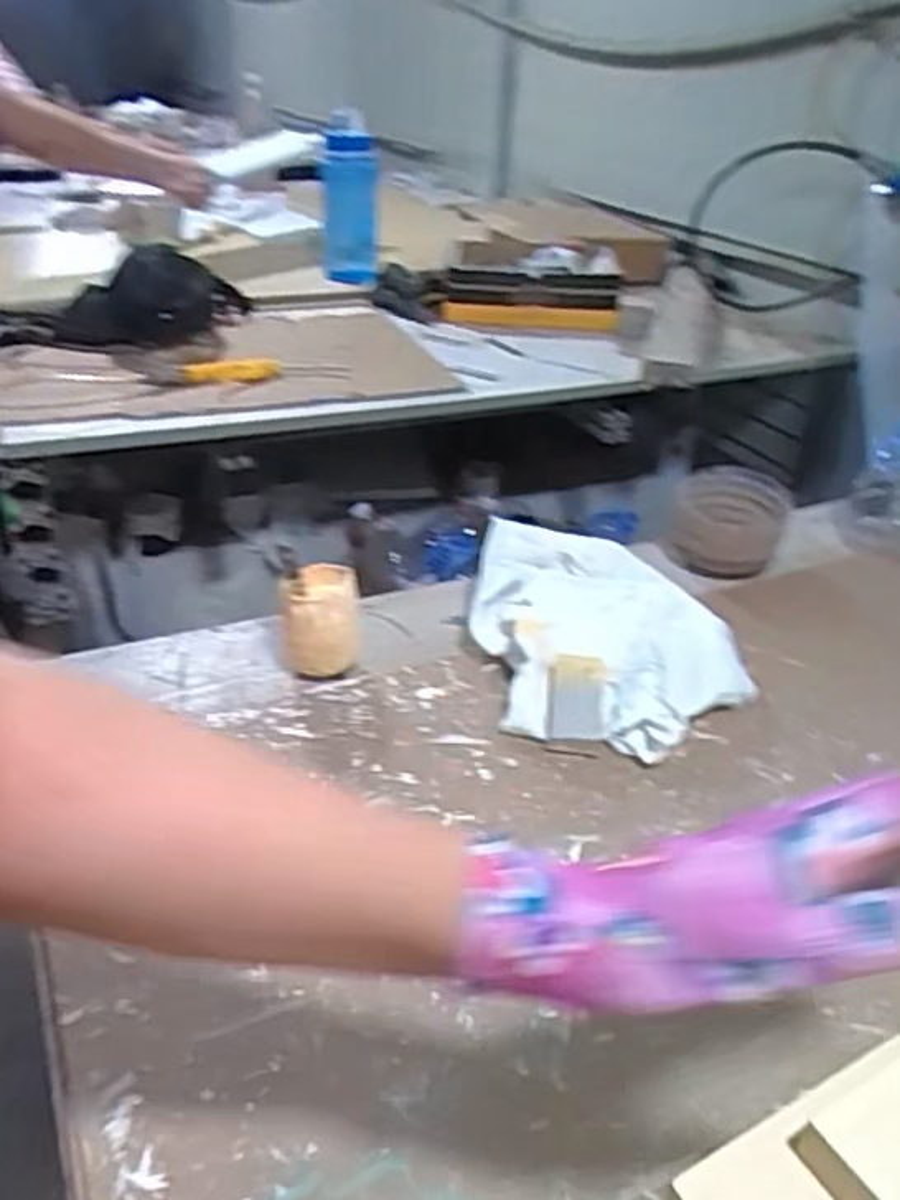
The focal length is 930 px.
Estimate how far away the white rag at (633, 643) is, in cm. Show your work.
Endpoints: (467, 619), (756, 687)
Actual size ≈ 23.1 cm
Apparent size = √((756 - 467)² + (687 - 619)²) = 297 px
Depth = focal length · actual size / apparent size = 930 · 23.1 / 297 = 72.3 cm
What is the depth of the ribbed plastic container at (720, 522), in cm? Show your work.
Endpoints: (666, 519), (788, 519)
Actual size ≈ 11.4 cm
Apparent size = 788 - 666 = 122 px
Depth = focal length · actual size / apparent size = 930 · 11.4 / 122 = 86.9 cm
